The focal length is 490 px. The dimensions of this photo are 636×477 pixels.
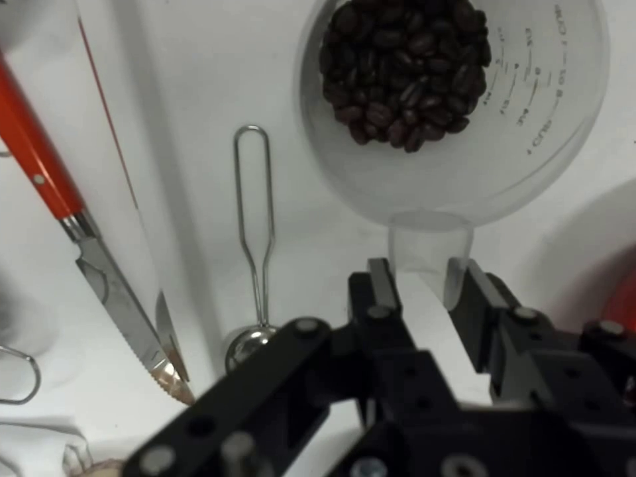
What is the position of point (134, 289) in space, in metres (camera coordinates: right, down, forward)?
(-0.095, 0.027, 0.255)

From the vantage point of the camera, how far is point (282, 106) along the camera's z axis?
21.8cm

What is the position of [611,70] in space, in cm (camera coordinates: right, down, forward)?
(13.0, -7.4, 21.2)

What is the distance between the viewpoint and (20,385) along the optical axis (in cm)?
27.4

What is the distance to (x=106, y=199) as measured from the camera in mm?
236

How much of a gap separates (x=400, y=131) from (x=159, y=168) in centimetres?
10.3

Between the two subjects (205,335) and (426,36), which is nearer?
(426,36)

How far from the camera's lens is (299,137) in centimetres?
22.3

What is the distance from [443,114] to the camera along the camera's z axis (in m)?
0.191

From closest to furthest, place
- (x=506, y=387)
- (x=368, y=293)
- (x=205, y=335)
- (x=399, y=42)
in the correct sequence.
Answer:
(x=506, y=387)
(x=368, y=293)
(x=399, y=42)
(x=205, y=335)

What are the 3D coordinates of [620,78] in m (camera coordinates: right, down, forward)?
(0.134, -0.071, 0.213)

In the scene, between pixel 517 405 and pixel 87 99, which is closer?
pixel 517 405

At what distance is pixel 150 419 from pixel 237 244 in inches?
5.02

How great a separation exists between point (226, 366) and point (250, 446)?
0.175 meters

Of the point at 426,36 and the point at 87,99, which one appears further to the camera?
the point at 87,99

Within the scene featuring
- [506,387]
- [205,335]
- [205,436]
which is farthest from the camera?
[205,335]

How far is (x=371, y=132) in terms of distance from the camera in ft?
0.653

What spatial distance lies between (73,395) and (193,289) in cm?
11.4

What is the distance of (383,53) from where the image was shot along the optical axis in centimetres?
18.4

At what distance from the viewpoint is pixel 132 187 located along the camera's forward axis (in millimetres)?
206

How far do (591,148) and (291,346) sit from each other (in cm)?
18.6

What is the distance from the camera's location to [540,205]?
23.5 cm

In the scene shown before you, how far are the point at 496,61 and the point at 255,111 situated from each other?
0.352ft
